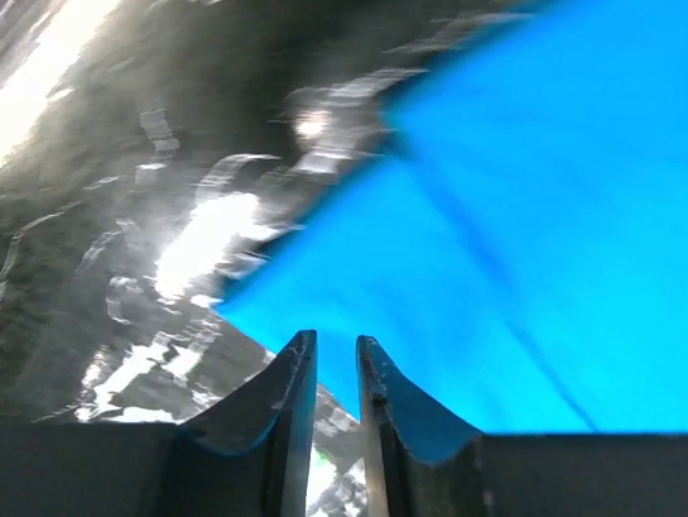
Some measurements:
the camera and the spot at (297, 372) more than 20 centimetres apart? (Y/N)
N
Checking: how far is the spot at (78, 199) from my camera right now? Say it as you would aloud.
eighteen centimetres
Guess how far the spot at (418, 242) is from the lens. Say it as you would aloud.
twenty-one centimetres
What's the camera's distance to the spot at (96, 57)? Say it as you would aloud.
sixteen centimetres
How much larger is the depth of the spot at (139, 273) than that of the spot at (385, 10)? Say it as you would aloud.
three centimetres
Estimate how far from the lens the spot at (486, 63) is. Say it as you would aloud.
eighteen centimetres
